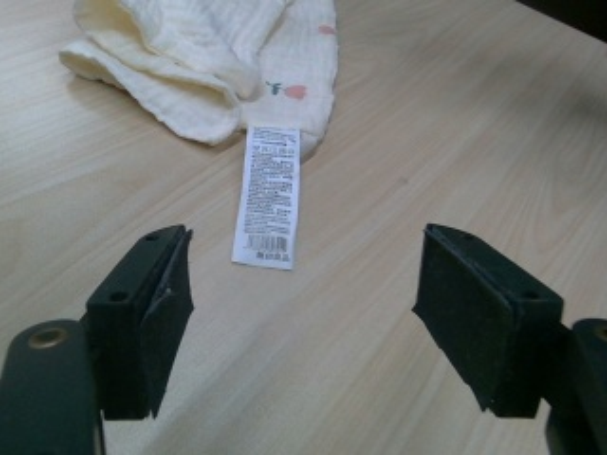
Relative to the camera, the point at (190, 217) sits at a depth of nineteen centimetres.
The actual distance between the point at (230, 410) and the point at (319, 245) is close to nine centimetres.
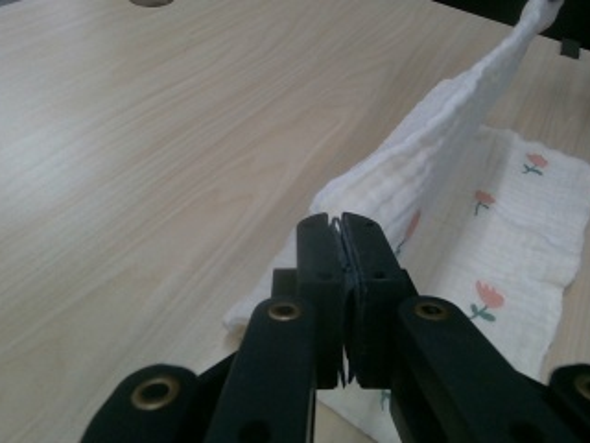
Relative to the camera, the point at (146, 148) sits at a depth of twenty-nine centimetres.
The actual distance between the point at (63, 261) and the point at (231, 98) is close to nineteen centimetres.
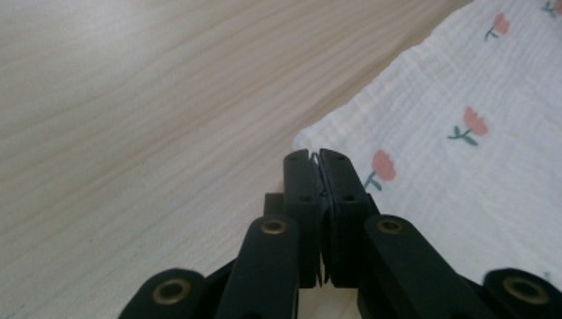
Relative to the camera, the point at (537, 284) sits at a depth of five centimetres.
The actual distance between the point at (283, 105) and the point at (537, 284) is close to twelve centimetres.
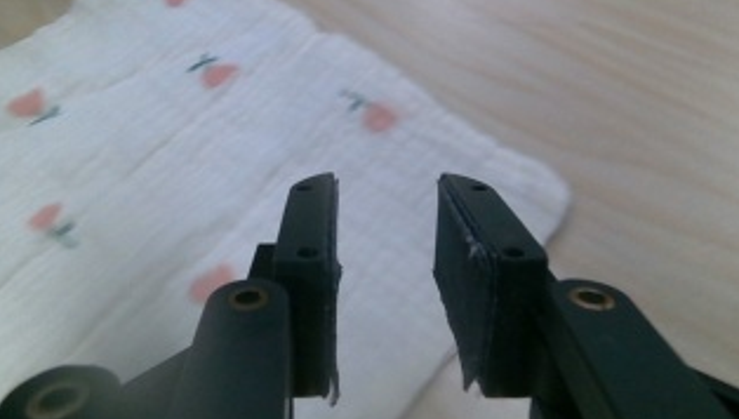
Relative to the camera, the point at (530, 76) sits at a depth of twenty-two centimetres.
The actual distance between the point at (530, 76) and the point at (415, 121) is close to five centimetres.
